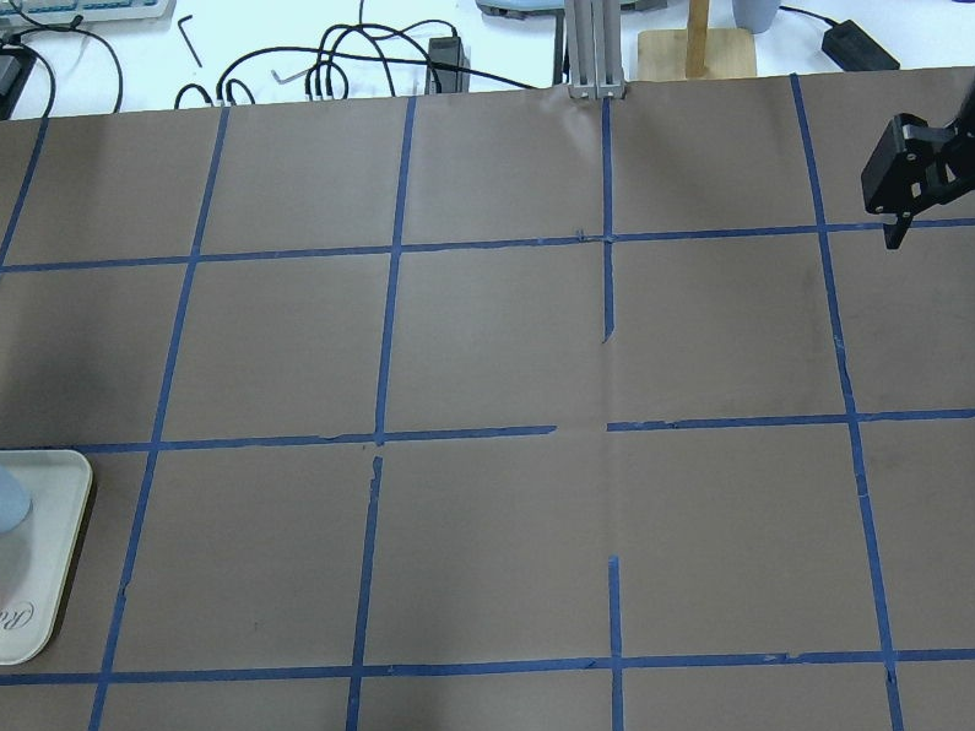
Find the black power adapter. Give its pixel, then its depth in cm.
(845, 43), 116.2 cm
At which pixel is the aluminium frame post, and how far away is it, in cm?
(594, 27), 97.2 cm
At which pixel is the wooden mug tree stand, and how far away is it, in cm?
(700, 50), 114.9 cm
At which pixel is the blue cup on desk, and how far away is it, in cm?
(756, 16), 117.7 cm
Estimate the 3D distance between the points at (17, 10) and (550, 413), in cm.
108.7
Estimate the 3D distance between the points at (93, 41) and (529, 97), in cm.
72.1
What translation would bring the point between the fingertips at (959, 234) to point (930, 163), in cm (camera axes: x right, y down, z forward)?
-4.2, -2.9, -5.7
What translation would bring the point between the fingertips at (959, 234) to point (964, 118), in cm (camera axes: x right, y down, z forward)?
-4.5, -3.7, -11.0
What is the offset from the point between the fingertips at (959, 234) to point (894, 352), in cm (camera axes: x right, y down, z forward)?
7.2, 4.5, 32.8
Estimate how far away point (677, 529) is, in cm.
83.3
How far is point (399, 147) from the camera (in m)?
1.053
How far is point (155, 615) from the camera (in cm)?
82.9
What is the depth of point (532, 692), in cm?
77.7
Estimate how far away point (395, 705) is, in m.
0.778
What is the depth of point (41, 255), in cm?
102.2
